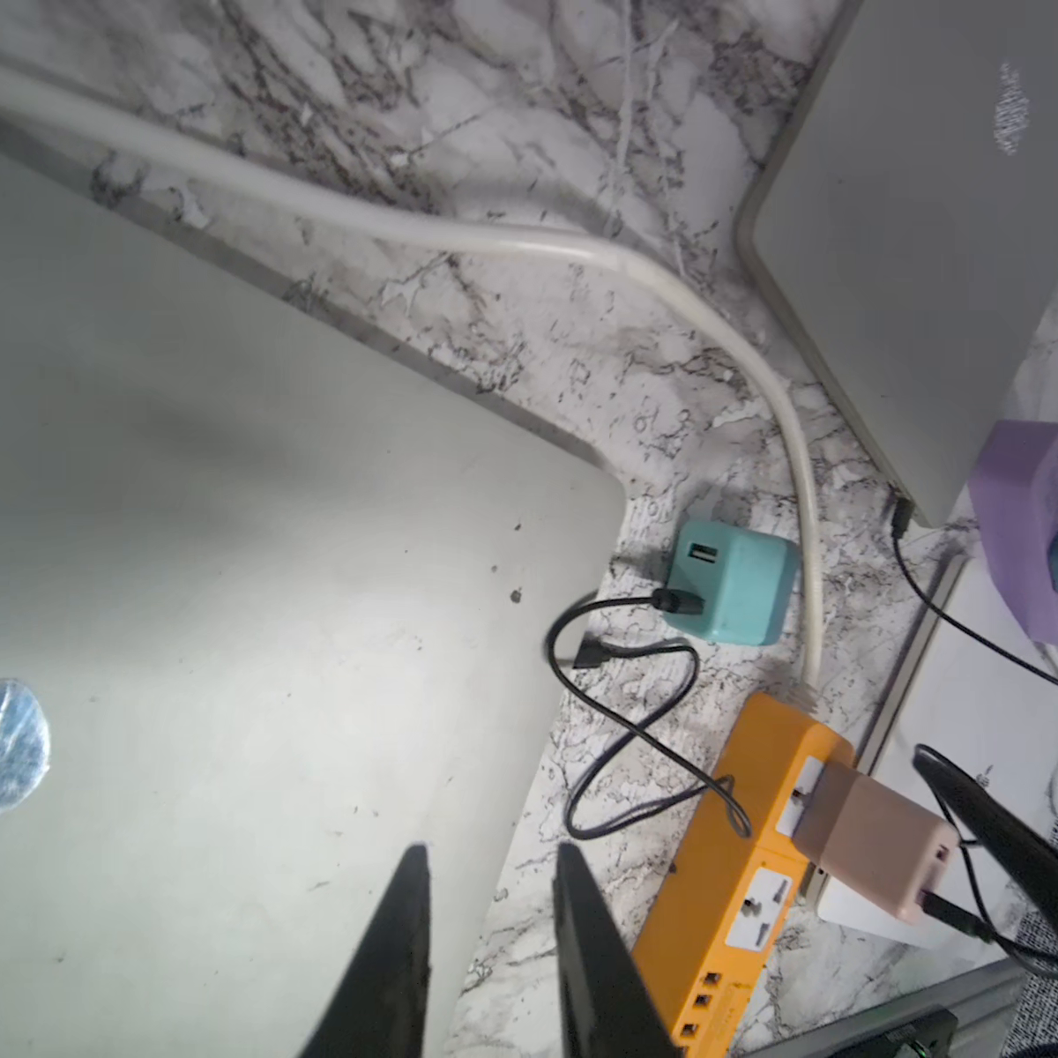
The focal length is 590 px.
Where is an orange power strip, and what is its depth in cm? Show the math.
Pixel: (734, 879)
Endpoints: (677, 853), (789, 902)
Span in pixels = √((789 − 677)² + (902 − 853)²) = 122 px
Actual span ≈ 5.5 cm
Depth = focal length × actual span / span in pixels = 590 × 5.5 / 122 = 26.6 cm
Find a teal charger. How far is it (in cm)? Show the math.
Pixel: (734, 567)
Endpoints: (670, 572), (788, 599)
Span in pixels = √((788 − 670)² + (599 − 572)²) = 121 px
Actual span ≈ 4.5 cm
Depth = focal length × actual span / span in pixels = 590 × 4.5 / 121 = 21.9 cm
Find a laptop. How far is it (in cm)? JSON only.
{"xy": [922, 196], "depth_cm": 24.2}
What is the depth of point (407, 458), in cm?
15.4
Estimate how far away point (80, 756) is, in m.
0.129
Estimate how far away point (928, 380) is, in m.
0.273
